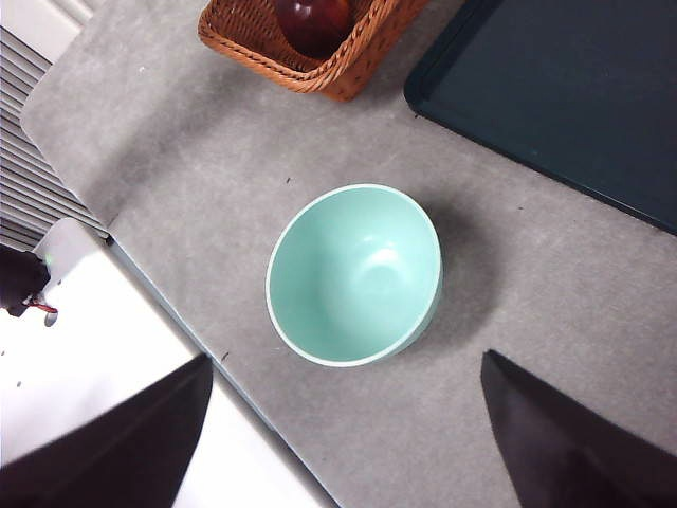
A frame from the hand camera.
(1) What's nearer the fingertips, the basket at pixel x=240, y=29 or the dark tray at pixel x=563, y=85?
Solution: dark tray
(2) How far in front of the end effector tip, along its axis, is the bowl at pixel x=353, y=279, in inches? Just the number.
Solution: 8.5
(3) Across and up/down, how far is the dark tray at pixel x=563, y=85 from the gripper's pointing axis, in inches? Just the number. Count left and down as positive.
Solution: (-6.0, -2.4)
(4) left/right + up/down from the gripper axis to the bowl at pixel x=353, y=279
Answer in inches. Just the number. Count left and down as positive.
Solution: (-0.2, 2.9)
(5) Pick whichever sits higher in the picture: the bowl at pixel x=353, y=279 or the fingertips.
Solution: the bowl at pixel x=353, y=279
